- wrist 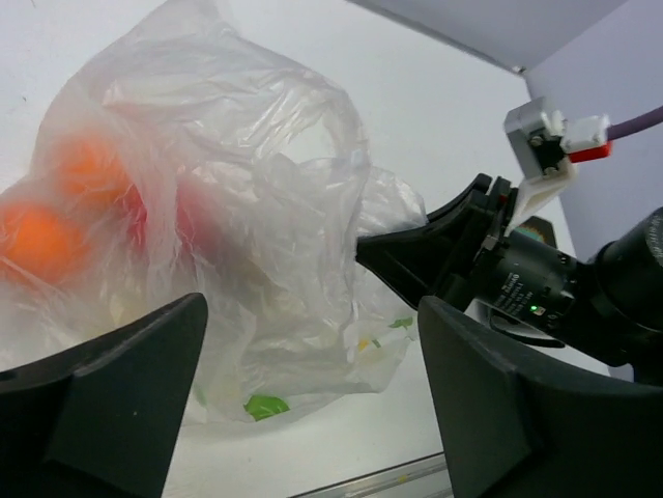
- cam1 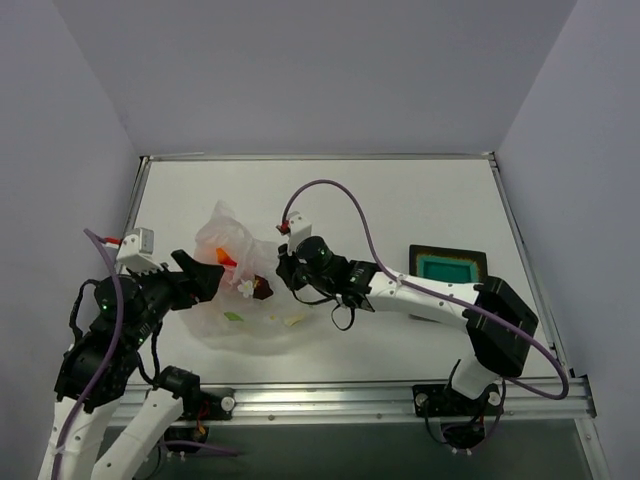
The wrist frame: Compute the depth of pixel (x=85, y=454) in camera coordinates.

7.7 centimetres

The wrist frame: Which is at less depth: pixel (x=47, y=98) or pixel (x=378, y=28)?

pixel (x=47, y=98)

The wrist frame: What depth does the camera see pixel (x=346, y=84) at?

61.9 centimetres

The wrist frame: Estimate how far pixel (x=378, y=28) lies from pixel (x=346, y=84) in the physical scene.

17.3 centimetres

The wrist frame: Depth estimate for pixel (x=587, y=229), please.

83.3 centimetres

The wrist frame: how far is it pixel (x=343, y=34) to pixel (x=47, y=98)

44.6 centimetres

